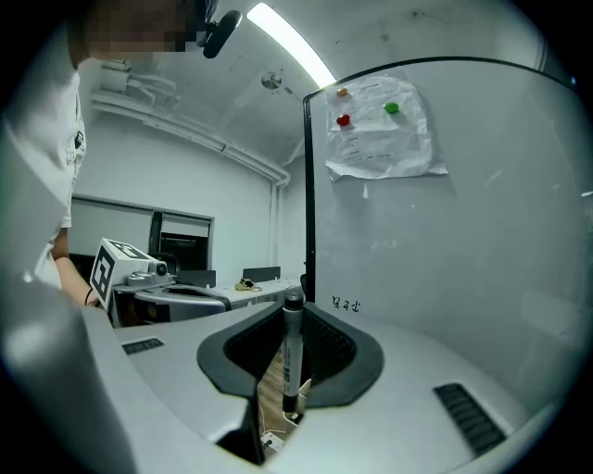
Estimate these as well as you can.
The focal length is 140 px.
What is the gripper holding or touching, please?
A marker pen
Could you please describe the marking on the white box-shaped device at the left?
It has a black-and-white square pattern that looks like a fiducial marker.
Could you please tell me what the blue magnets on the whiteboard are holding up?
The magnets aren't blue; they are red, green and orange, and they hold up a crumpled sheet of paper.
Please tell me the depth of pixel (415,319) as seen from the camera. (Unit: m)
It's 0.15 metres away.
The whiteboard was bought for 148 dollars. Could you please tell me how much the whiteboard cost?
148 dollars
